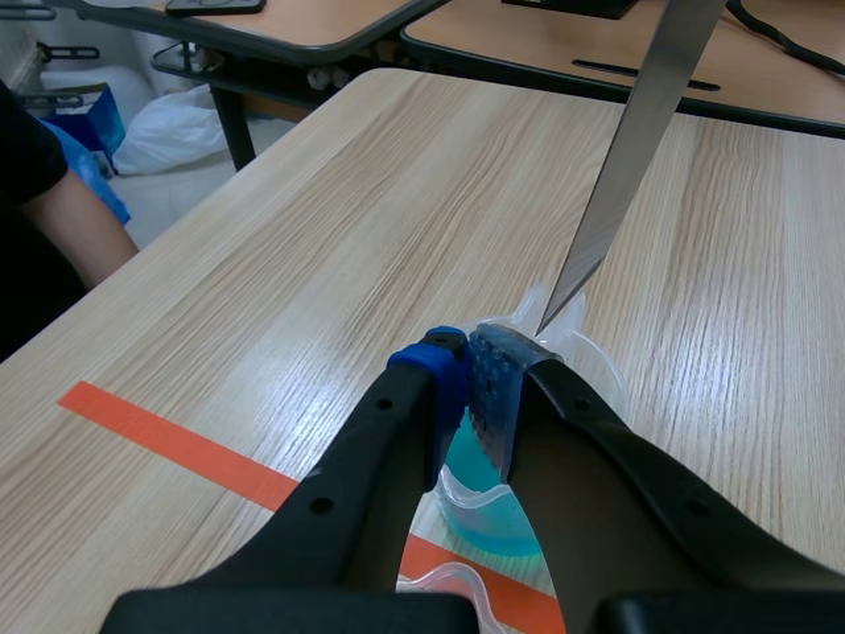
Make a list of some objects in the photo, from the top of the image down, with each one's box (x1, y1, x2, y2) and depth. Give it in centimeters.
black cable: [726, 0, 845, 75]; 64.1 cm
blue box: [44, 83, 125, 173]; 180.7 cm
white plastic bag: [114, 86, 227, 176]; 186.2 cm
blue plastic bag: [40, 120, 131, 225]; 154.4 cm
orange tape strip: [59, 382, 565, 634]; 24.5 cm
clear plastic cup: [396, 563, 506, 634]; 25.3 cm

